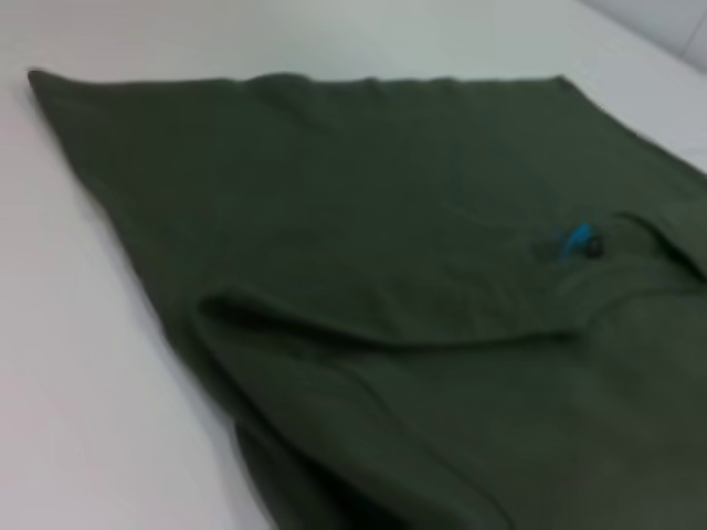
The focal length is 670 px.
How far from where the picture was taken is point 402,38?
2.213 ft

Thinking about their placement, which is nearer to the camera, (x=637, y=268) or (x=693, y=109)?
(x=637, y=268)

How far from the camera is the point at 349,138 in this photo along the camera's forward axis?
47.8cm

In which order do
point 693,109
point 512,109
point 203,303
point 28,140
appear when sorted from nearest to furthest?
point 203,303
point 28,140
point 512,109
point 693,109

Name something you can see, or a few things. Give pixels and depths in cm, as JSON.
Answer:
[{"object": "shirt", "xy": [421, 331], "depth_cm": 33.2}]

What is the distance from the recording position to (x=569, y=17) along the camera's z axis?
3.001 ft

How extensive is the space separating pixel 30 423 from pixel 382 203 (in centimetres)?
24.5

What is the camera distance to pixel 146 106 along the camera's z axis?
435 mm

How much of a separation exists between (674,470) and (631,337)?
89mm

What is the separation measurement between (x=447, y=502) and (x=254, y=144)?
26.5 centimetres

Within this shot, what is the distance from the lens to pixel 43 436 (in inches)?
9.53

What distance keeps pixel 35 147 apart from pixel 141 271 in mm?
114

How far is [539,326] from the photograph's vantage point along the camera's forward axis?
36.2cm

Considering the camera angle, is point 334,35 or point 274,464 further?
point 334,35

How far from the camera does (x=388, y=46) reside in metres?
0.644

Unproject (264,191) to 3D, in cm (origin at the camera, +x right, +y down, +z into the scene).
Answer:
(-4.8, -4.6, 39.7)

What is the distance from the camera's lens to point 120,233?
33.4cm

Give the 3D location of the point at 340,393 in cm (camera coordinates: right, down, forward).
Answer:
(-0.2, 5.3, 28.6)
